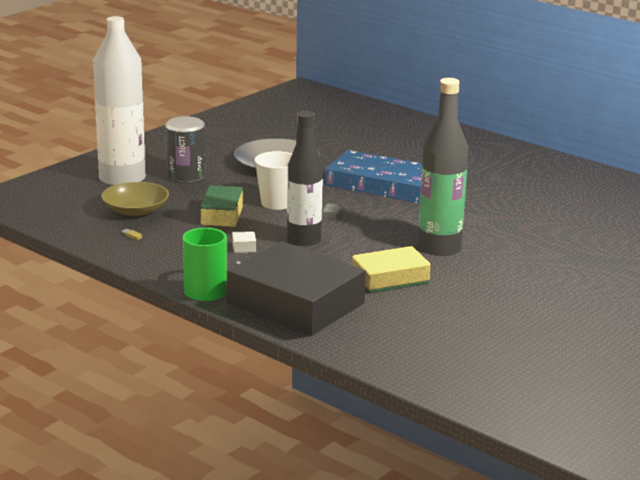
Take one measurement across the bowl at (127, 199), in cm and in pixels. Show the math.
Actual size ~ 11.5 cm
Edges: (102, 199), (166, 199)
Size in pixels = 166 - 102 = 64 px
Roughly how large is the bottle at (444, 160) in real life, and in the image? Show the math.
Actual size ~ 30.8 cm
Edges: (439, 255), (449, 78)
Size in pixels = sqrt((449 - 439)**2 + (255 - 78)**2) = 177 px
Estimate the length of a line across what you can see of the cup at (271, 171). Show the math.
Actual size ~ 10.7 cm
Edges: (268, 207), (273, 152)
Size in pixels = sqrt((273 - 268)**2 + (207 - 152)**2) = 55 px
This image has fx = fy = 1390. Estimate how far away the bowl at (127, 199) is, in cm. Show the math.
Distance = focal length * actual size / size in pixels = 1390 * 11.5 / 64 = 249.8 cm
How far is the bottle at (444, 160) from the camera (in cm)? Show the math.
Distance = focal length * actual size / size in pixels = 1390 * 30.8 / 177 = 241.9 cm
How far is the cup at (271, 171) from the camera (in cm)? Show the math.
Distance = focal length * actual size / size in pixels = 1390 * 10.7 / 55 = 270.4 cm
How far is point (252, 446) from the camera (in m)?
3.351
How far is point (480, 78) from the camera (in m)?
2.906
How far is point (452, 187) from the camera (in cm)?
232.2
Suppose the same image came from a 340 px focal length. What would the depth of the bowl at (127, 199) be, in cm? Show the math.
Distance = focal length * actual size / size in pixels = 340 * 11.5 / 64 = 61.1 cm
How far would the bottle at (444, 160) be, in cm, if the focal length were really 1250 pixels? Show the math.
Distance = focal length * actual size / size in pixels = 1250 * 30.8 / 177 = 217.5 cm
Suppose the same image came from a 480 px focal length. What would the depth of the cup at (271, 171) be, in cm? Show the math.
Distance = focal length * actual size / size in pixels = 480 * 10.7 / 55 = 93.4 cm
